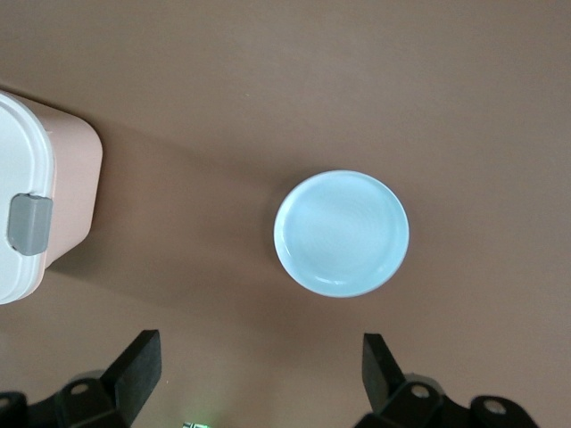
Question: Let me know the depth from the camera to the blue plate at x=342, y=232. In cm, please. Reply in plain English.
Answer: Estimated at 49.4 cm.

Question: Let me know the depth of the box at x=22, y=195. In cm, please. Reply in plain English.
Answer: Estimated at 33.9 cm.

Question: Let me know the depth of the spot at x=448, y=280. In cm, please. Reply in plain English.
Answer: Estimated at 50.4 cm.

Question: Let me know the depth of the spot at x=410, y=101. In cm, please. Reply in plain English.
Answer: Estimated at 44.2 cm.

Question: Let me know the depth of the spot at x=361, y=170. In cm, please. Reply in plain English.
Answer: Estimated at 47.0 cm.

